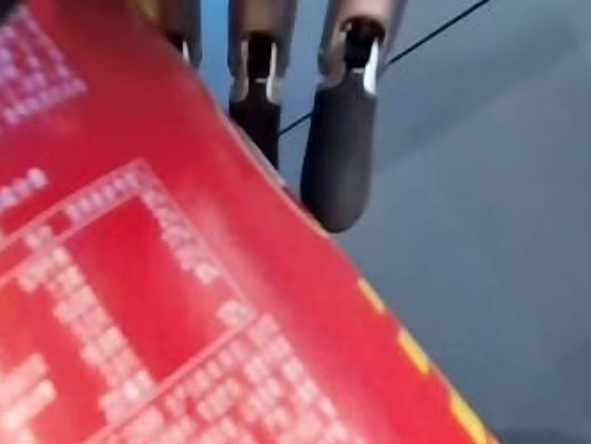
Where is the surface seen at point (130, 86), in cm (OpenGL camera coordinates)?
(-2.5, 2.0, -8.1)

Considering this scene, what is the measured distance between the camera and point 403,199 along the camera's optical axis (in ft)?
0.84

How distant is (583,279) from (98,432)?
223 mm

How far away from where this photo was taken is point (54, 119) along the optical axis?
7.4 centimetres

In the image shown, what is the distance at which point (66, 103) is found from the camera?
75 millimetres

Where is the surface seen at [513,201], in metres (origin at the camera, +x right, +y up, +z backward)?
(0.089, 0.009, -0.248)

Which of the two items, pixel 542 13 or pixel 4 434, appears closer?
pixel 4 434

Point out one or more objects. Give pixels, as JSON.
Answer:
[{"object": "red can", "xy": [204, 404]}]

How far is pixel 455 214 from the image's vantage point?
253mm

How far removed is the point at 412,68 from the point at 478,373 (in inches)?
5.23

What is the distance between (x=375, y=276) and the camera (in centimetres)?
26.1

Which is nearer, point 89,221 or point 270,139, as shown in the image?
point 89,221

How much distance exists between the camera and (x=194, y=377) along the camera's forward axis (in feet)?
0.22

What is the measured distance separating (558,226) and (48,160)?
0.22 metres

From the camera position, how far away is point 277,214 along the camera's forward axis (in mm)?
82

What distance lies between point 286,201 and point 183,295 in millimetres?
23

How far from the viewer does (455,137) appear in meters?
0.25

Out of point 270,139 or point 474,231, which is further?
point 474,231
